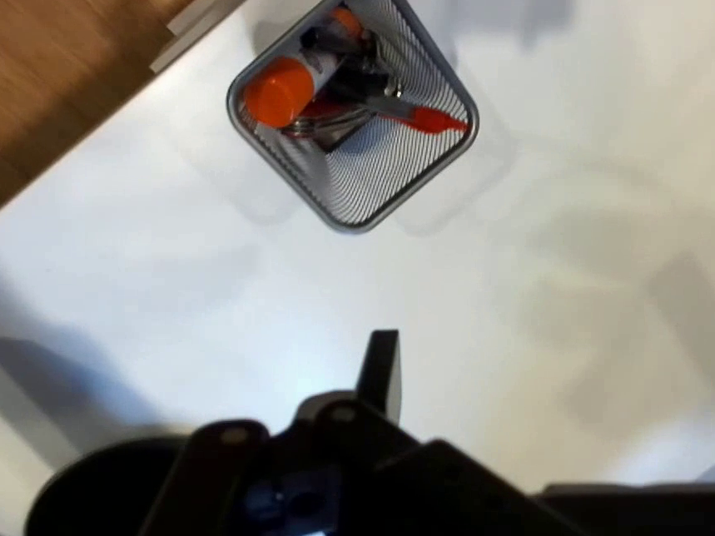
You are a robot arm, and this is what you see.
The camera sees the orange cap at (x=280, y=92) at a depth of 28.8 cm.
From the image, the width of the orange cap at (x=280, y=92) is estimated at 2.5 cm.
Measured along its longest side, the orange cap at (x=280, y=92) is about 3.7 cm.
